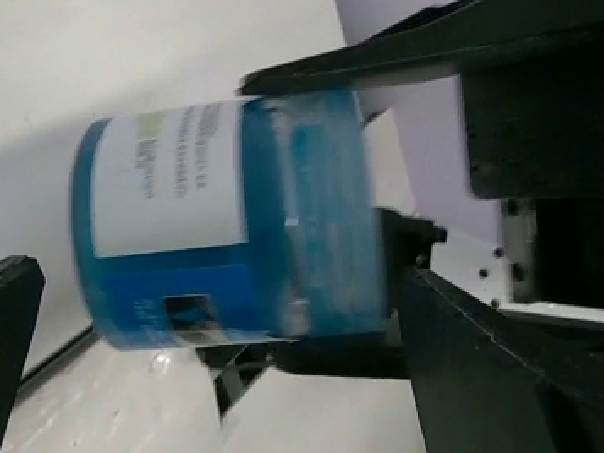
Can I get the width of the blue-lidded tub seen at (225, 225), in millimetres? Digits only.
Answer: 69
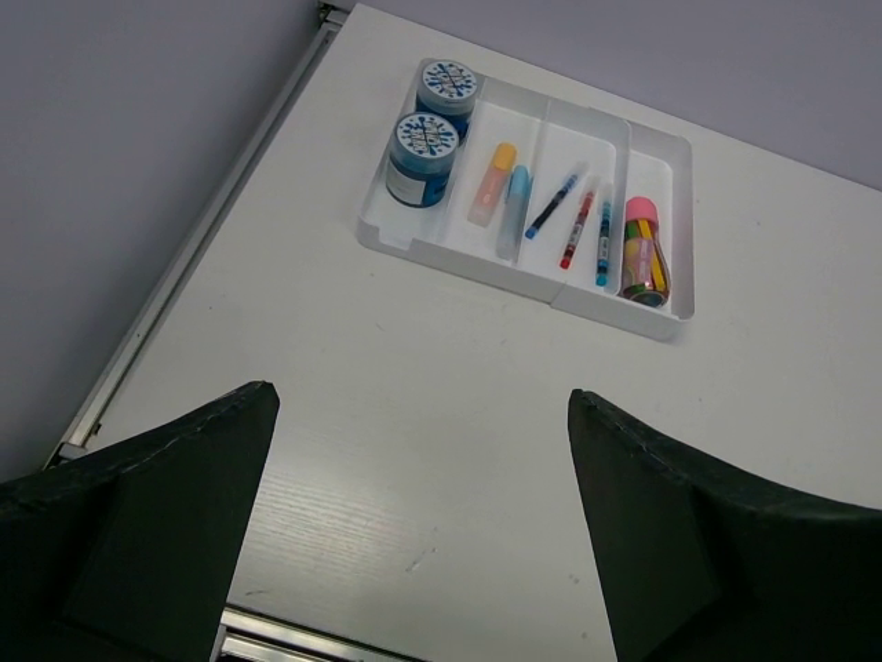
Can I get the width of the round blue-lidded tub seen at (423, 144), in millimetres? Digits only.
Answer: 61
